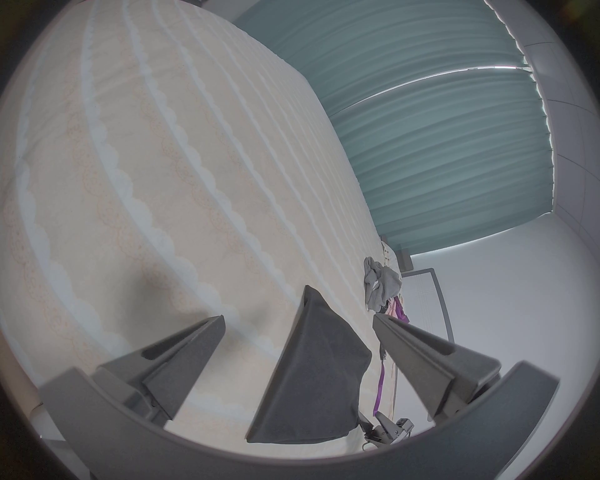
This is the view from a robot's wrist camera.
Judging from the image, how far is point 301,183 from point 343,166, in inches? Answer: approx 23.8 in
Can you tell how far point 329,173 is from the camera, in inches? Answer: It's about 20.6 in away.
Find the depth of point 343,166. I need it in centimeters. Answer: 80.8 cm or so.
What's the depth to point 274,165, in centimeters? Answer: Depth: 25.7 cm.
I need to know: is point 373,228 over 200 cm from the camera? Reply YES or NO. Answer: NO.
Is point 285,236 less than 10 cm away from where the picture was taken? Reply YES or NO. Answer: NO.
